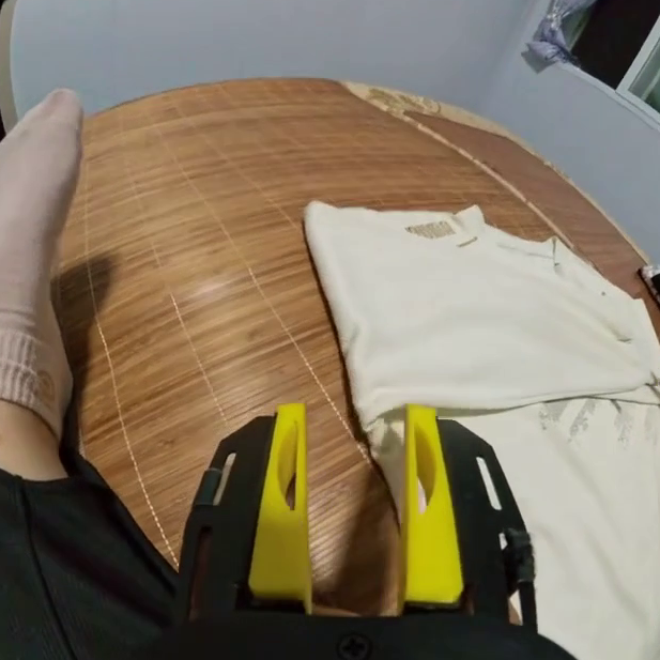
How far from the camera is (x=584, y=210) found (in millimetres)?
807

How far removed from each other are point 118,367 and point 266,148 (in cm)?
45.1

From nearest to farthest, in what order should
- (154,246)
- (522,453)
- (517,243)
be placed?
1. (522,453)
2. (154,246)
3. (517,243)

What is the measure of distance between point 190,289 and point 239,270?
49mm

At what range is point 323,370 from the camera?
0.241 m

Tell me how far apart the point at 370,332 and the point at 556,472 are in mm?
222

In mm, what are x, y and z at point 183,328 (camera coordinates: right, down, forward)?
(-124, -6, 245)

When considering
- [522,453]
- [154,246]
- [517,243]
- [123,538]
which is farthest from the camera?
[517,243]

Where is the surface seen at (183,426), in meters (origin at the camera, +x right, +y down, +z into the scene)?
(-0.107, 0.063, 0.196)

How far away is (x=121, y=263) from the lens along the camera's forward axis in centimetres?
28.1

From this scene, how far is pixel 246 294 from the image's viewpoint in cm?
27.6

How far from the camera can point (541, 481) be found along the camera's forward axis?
0.203 metres

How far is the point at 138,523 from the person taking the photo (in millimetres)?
147

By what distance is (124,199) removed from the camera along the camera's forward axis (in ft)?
1.176

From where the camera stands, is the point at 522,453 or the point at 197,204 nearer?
the point at 522,453

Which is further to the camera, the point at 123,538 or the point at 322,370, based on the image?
the point at 322,370

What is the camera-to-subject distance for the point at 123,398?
20.1cm

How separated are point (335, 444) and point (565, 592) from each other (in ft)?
0.818

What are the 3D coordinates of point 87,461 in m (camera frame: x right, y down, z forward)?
(-0.180, 0.081, 0.165)

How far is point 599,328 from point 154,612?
0.613m

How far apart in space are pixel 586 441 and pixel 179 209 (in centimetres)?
54.4

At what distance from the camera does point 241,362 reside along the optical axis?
234mm
